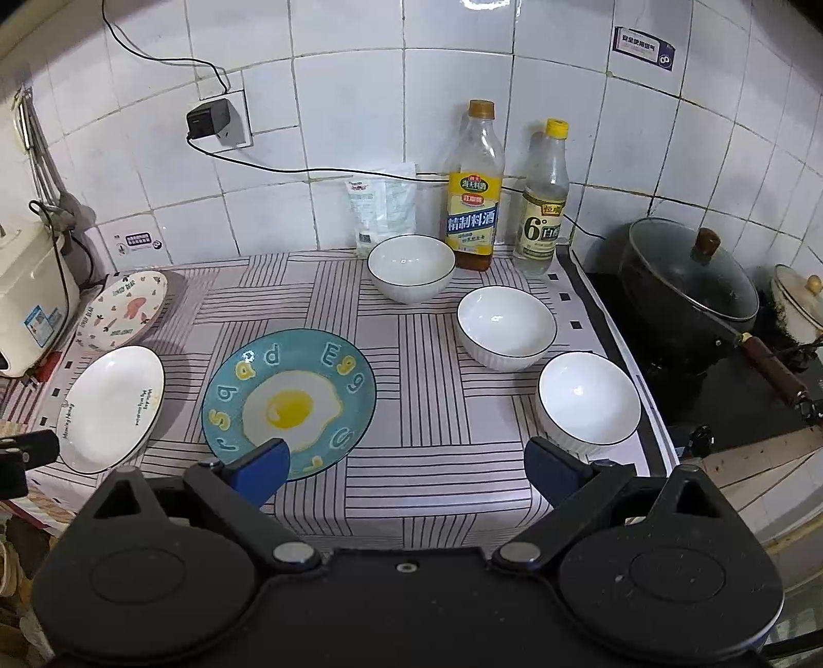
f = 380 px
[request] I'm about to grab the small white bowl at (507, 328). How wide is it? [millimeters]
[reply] 119 mm.
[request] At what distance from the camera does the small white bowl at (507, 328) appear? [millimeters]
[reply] 476 mm.
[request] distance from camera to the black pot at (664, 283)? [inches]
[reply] 17.0 in.
